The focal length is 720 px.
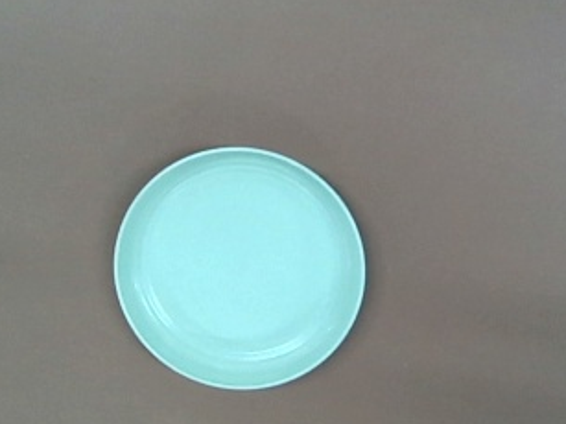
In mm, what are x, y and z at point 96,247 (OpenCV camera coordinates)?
(-153, 30, 594)

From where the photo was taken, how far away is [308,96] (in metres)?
0.559

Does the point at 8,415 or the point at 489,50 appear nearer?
the point at 489,50

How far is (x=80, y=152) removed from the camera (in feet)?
1.900

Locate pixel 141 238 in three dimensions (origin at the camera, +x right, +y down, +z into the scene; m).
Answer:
(-0.113, 0.022, 0.578)

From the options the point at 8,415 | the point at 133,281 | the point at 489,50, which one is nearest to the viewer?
the point at 489,50

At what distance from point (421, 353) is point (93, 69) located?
1.152 feet

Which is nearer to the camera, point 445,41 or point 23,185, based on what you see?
point 445,41

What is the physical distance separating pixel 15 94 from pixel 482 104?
0.366 m

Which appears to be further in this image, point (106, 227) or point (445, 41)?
point (106, 227)

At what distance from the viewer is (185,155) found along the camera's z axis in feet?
1.887

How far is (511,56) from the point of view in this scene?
1.782 feet

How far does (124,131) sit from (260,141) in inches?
4.27

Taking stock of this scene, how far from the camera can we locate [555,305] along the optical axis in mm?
579

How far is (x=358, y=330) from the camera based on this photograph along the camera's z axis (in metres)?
0.593

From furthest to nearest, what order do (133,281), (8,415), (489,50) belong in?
1. (8,415)
2. (133,281)
3. (489,50)

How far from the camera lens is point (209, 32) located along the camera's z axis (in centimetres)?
55.4

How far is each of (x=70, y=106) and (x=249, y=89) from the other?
0.467 ft

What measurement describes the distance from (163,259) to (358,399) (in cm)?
20.3

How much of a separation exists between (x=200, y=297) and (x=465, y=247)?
0.221 metres

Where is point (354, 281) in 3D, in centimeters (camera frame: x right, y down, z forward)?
(5.7, 5.5, 56.5)

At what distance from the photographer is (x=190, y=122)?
56.9 cm

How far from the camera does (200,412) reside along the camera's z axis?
617mm
